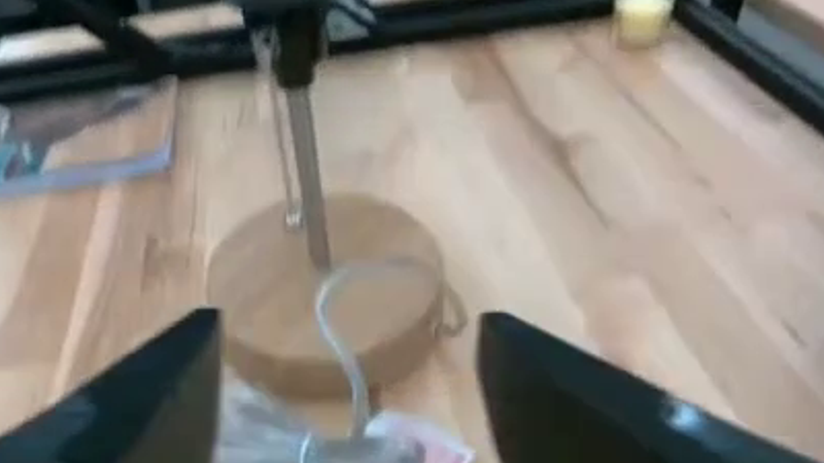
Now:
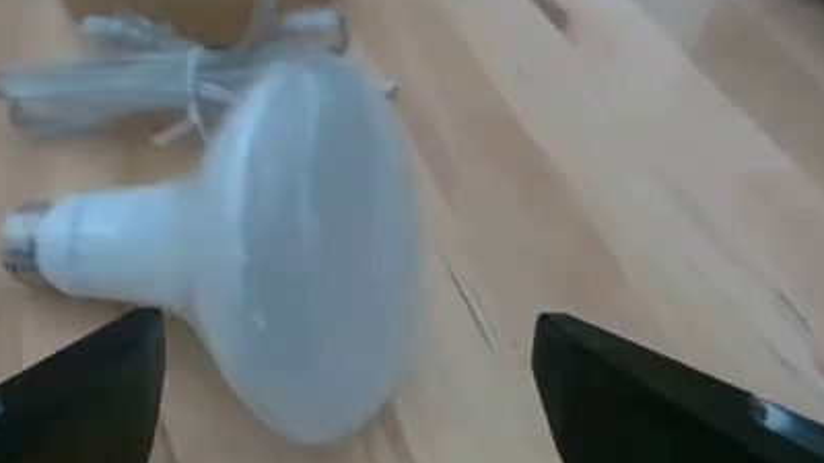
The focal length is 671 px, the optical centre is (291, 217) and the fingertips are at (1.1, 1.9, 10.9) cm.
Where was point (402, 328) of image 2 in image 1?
out of view
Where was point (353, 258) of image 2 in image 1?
out of view
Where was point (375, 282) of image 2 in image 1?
out of view
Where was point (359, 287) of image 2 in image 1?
out of view
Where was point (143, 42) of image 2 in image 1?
[271, 418]
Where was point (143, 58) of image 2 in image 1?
[270, 435]
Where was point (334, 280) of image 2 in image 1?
out of view
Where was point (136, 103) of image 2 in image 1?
out of view
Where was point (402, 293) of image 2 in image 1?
out of view
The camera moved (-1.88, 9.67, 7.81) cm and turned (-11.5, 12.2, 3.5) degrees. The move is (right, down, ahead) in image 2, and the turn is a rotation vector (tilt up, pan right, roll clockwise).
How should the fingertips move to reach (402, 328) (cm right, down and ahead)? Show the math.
Match in image 1: out of view, so can't triangulate
Estimated depth ≈ 17.3 cm
Right of the camera = (x - centre x) × depth / focal length = (402 - 291) × 17.3 / 671 = 2.9 cm
Down from the camera = (y - centre y) × depth / focal length = (328 - 217) × 17.3 / 671 = 2.9 cm
Offset = (right, down, depth) - fingertips = (2.9, 2.9, 17.3) - (1.1, 1.9, 10.9) = (1.8, 1.0, 6.4) cm
Between the fingers? no
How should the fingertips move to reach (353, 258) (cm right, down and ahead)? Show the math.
Match in image 1: out of view, so can't triangulate
Estimated depth ≈ 16.1 cm
Right of the camera = (x - centre x) × depth / focal length = (353 - 291) × 16.1 / 671 = 1.5 cm
Down from the camera = (y - centre y) × depth / focal length = (258 - 217) × 16.1 / 671 = 1.0 cm
Offset = (right, down, depth) - fingertips = (1.5, 1.0, 16.1) - (1.1, 1.9, 10.9) = (0.4, -0.9, 5.2) cm
Between the fingers? no
